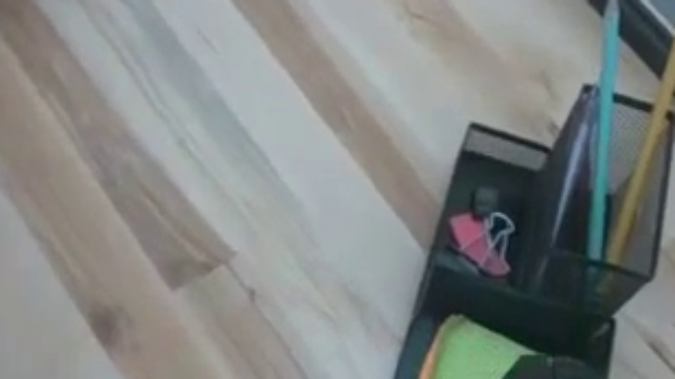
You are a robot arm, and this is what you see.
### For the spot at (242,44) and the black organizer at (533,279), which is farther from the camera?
The spot at (242,44)

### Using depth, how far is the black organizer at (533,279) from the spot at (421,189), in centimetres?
Roughly 10.9 centimetres

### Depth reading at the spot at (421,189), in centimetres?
Roughly 44.6 centimetres

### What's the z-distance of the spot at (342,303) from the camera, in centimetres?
Roughly 40.9 centimetres

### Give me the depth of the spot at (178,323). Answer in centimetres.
Roughly 40.2 centimetres

